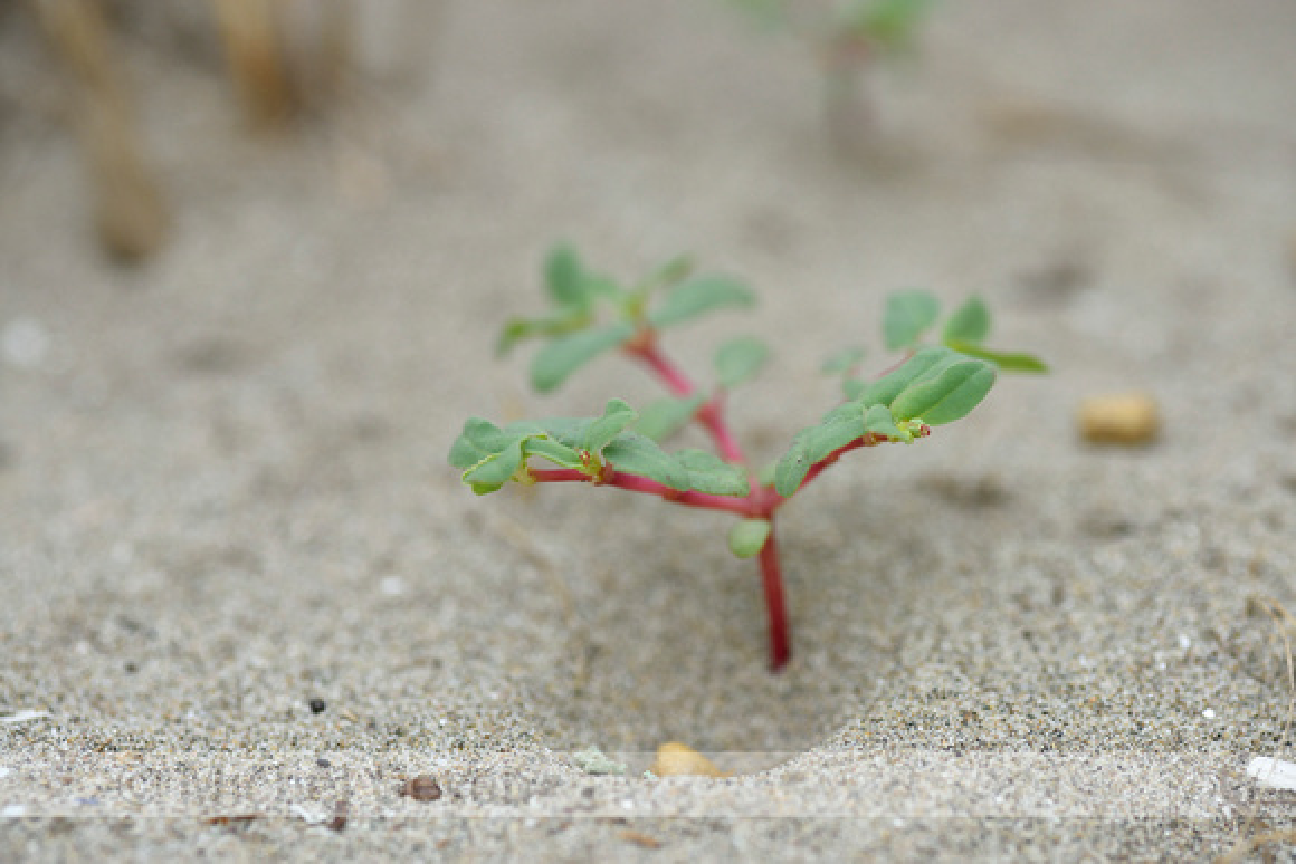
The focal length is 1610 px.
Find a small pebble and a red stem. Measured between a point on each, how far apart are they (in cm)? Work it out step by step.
Small pebble: at (1120, 418), depth ≈ 16.9 cm
Red stem: at (651, 490), depth ≈ 13.5 cm
Gap in the image plane ≈ 5.0 cm
Depth gap = 16.9 - 13.5 = 3.4 cm
Straight-line distance = √(gap in the image plane² + depth gap²) = √(5.0² + 3.4²) = 6.0 cm
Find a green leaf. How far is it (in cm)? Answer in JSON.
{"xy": [946, 394], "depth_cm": 12.9}
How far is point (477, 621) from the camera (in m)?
0.151
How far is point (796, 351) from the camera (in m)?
0.195
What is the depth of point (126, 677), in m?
0.142
